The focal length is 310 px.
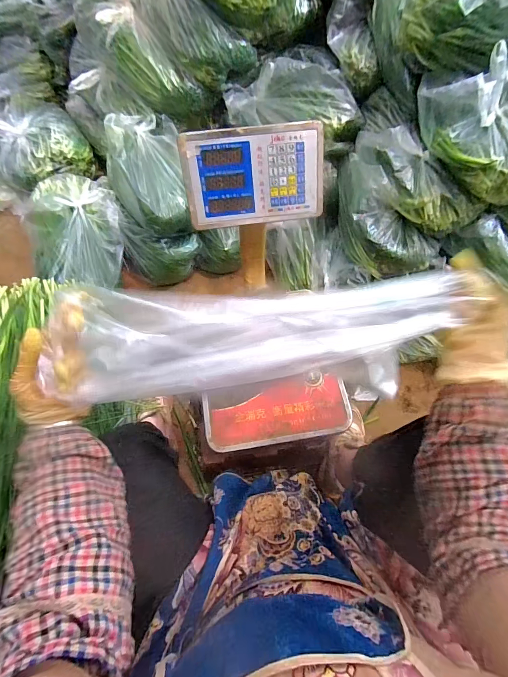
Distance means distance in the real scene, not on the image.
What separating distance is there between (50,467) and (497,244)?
0.950m

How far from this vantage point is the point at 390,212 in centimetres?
75.4

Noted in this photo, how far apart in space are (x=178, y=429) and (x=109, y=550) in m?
0.550

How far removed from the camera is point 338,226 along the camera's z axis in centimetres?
91.7

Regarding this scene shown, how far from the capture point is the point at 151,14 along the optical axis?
87.7 centimetres

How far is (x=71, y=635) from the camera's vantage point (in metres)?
0.237

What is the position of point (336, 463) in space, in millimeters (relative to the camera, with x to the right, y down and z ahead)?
(195, 296, 732)

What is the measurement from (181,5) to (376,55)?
565mm

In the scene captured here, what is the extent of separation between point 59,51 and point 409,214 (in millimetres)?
1412

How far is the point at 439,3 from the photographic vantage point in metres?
0.628

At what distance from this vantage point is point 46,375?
0.344 metres

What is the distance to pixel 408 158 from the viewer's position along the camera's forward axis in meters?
0.717

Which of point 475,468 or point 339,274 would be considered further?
point 339,274

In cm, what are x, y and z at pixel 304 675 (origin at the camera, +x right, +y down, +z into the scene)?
(3.7, 24.6, 22.6)

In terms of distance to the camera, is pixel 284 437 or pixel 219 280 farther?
pixel 219 280

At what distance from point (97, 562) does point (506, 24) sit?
43.17 inches

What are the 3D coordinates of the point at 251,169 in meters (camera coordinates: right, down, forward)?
(-0.004, -0.287, 0.524)

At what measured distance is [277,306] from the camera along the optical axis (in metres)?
0.366

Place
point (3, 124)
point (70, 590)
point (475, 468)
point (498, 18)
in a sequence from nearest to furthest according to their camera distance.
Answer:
point (70, 590) → point (475, 468) → point (498, 18) → point (3, 124)

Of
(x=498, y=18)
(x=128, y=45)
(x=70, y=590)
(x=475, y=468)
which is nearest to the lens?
(x=70, y=590)

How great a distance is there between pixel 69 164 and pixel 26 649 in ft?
4.044

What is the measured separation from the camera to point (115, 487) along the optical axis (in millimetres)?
363

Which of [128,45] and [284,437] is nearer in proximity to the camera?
[284,437]
